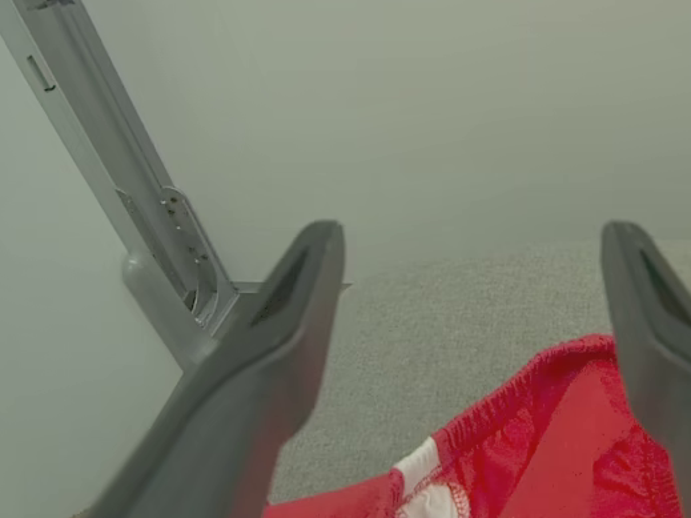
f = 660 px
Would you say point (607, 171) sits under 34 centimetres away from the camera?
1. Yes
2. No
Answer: 2. No
